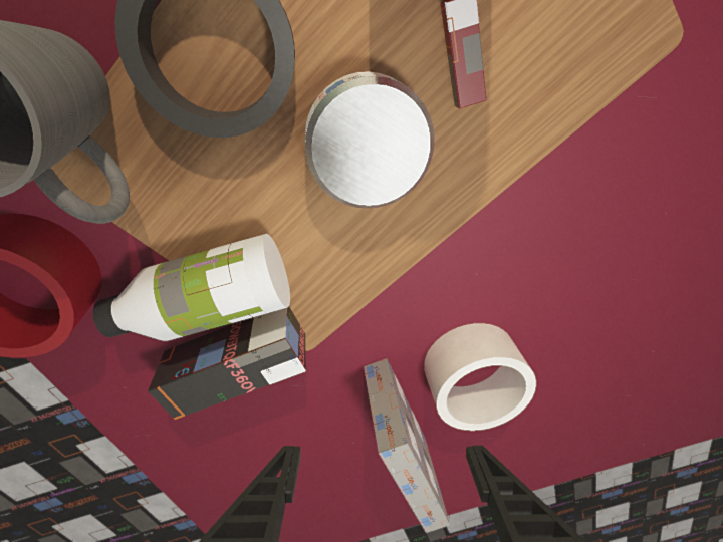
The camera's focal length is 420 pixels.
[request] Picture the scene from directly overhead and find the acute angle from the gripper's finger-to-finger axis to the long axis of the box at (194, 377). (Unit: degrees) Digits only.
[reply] 21
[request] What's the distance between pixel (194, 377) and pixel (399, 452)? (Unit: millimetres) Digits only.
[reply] 173
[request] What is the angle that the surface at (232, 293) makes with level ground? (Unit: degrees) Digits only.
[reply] 14
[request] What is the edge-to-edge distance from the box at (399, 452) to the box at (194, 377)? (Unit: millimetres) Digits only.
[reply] 72
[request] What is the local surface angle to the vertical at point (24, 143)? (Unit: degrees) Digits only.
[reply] 6
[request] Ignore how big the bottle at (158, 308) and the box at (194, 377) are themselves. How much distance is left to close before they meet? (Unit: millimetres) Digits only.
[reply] 20
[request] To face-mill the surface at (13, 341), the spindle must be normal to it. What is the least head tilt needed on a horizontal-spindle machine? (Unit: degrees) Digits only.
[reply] 0
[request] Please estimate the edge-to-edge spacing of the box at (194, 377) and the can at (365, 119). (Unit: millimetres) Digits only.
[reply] 113
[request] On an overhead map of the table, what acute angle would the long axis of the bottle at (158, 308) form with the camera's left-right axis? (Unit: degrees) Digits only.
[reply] 14
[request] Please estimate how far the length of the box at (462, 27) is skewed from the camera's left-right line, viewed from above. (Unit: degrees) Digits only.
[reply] 75
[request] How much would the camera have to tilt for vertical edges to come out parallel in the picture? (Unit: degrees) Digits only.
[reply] 58
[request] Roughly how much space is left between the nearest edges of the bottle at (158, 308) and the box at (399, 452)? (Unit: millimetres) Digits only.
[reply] 122
